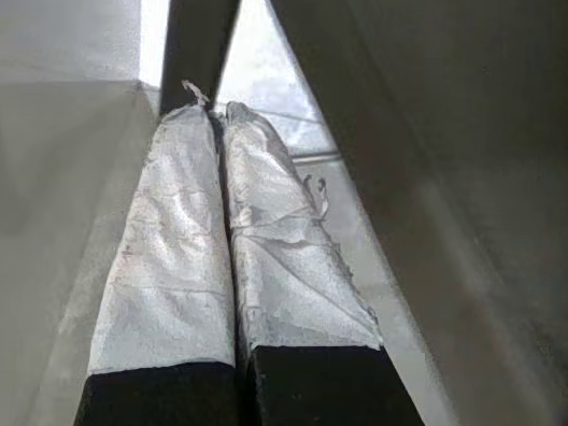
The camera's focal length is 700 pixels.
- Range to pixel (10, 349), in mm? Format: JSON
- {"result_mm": 571}
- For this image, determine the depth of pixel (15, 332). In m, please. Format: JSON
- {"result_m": 0.576}
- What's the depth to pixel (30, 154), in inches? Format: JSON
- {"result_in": 20.2}
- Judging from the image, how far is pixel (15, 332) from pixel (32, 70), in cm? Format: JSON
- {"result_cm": 23.5}
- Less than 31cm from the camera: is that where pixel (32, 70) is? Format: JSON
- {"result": false}
